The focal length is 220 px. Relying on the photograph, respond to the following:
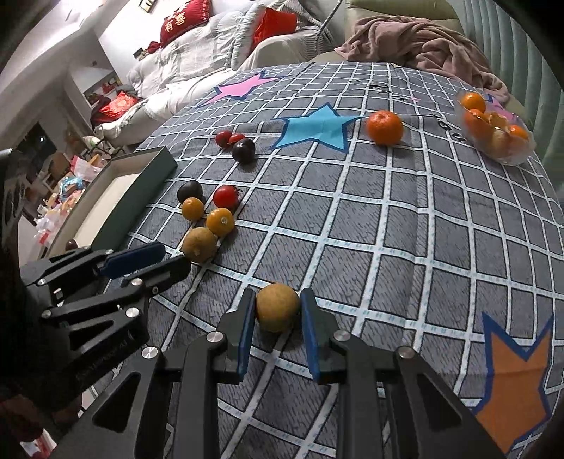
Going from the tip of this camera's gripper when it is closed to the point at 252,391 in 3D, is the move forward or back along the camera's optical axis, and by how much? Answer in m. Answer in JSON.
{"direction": "back", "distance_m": 0.025}

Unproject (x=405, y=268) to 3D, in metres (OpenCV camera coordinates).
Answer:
(0.081, 0.017, 0.119)

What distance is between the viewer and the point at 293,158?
8.04 inches

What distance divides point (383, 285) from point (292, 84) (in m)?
0.404

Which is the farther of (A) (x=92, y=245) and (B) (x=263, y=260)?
(A) (x=92, y=245)

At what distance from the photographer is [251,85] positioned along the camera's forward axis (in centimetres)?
40.5

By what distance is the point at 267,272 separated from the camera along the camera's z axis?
0.475 feet

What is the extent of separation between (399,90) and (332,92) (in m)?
0.118

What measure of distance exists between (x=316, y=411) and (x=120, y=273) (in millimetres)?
159

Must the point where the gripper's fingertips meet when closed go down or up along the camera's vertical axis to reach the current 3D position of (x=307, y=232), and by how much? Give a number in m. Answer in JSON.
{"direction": "up", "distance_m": 0.043}

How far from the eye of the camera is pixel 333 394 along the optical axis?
9.3 cm

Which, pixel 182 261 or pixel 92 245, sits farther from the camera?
pixel 92 245

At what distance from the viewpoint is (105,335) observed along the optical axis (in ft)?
0.204

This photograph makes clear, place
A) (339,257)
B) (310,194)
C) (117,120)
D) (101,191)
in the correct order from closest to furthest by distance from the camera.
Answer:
(339,257) < (310,194) < (101,191) < (117,120)

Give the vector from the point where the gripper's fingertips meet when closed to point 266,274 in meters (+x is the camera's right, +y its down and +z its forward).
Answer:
(-0.008, -0.015, 0.015)

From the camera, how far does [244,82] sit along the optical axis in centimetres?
44.6

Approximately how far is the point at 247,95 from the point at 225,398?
45.9cm

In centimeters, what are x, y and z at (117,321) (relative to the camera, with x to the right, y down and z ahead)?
(-7.2, 3.6, 7.3)

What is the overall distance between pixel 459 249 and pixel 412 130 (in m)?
0.155

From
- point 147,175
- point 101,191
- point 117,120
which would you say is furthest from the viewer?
point 117,120

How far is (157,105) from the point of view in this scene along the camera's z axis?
1.219 m

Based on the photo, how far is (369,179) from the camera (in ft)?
0.542

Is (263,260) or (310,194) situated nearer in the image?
(263,260)

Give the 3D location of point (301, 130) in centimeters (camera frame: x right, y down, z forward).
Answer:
(2.8, -12.7, 22.5)

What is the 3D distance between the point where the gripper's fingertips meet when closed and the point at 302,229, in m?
0.055

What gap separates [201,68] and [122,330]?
6.585 ft

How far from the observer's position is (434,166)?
0.154 metres
